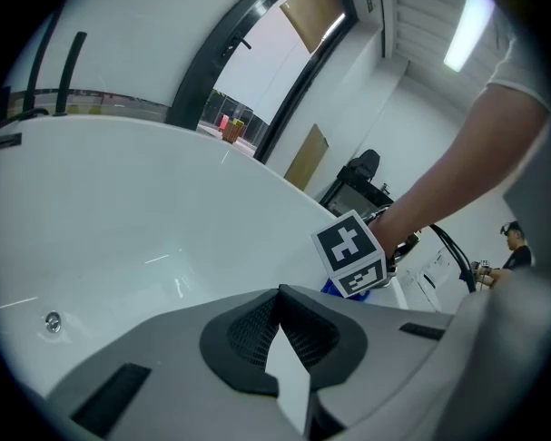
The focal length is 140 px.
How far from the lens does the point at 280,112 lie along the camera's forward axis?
1.080 metres

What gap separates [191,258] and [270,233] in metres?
0.306

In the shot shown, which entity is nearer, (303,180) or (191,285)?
(191,285)

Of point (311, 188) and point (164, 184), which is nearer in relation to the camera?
point (164, 184)

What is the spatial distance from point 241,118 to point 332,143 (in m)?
1.153

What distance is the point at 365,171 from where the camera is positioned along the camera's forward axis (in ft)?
4.645

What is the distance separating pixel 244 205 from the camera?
41.5 cm

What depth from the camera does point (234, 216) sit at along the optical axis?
42.4 cm

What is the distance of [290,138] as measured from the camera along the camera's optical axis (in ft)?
3.853

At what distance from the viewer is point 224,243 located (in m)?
0.427

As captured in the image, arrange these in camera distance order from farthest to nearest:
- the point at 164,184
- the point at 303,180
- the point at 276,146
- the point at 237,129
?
the point at 303,180
the point at 276,146
the point at 237,129
the point at 164,184

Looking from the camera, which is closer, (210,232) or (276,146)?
(210,232)

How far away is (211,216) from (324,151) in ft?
5.315

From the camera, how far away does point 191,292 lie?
38.1 cm

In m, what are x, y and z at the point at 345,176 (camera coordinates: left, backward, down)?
(-0.706, -1.267, -0.448)

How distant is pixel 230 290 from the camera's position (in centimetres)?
40.4

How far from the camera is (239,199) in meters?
0.423

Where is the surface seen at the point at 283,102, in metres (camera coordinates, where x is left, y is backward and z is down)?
(-0.072, -1.024, -1.070)

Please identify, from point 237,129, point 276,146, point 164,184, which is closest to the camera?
point 164,184

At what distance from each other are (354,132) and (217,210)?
6.123ft

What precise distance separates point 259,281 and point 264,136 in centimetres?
128.3

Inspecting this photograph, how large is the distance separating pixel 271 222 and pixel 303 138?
3.592ft

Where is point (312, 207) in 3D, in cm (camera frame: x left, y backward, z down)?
(-9.4, -33.8, -3.3)
